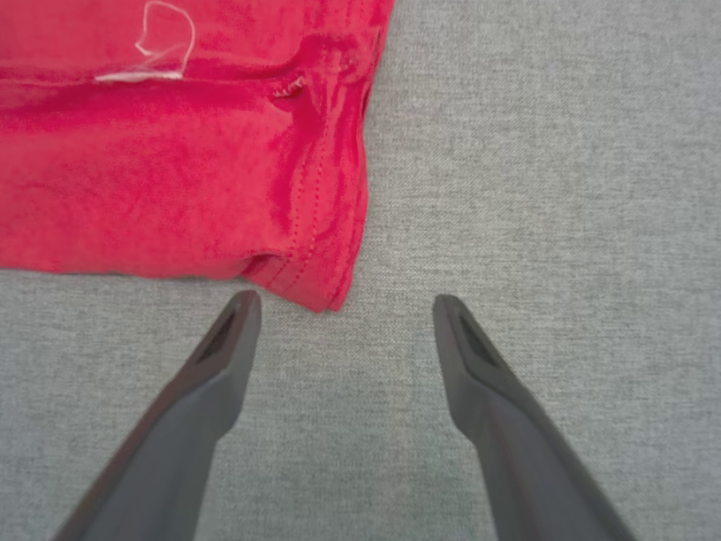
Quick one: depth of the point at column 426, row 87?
15.0 cm
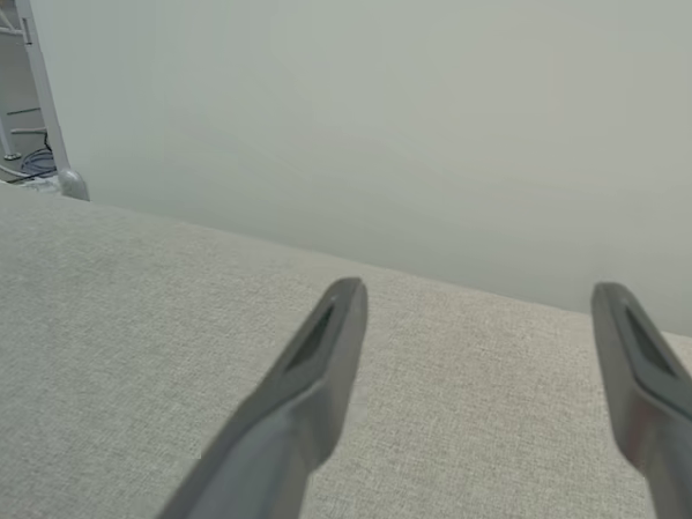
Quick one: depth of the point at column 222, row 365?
37.6 cm
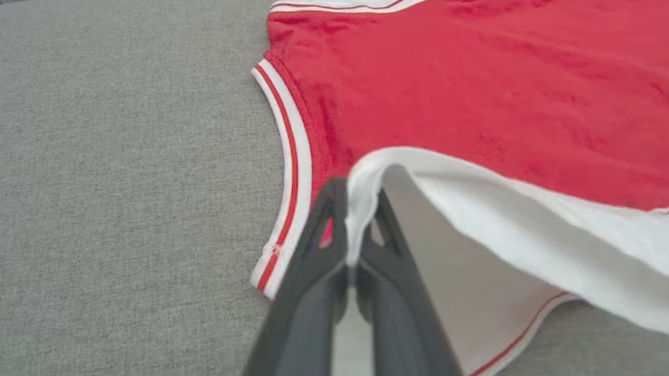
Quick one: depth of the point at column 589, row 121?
27.2 cm
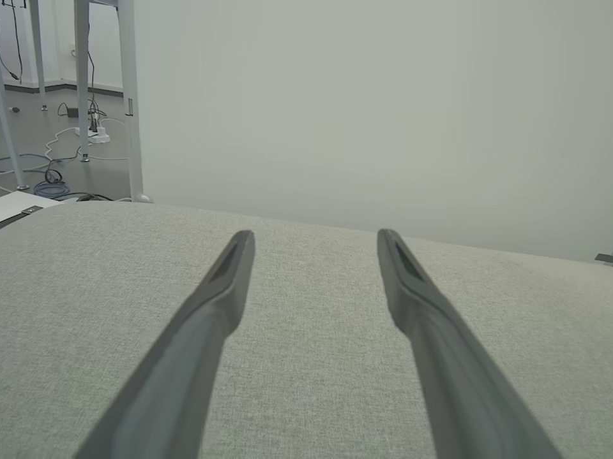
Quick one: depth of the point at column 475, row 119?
61.1 cm
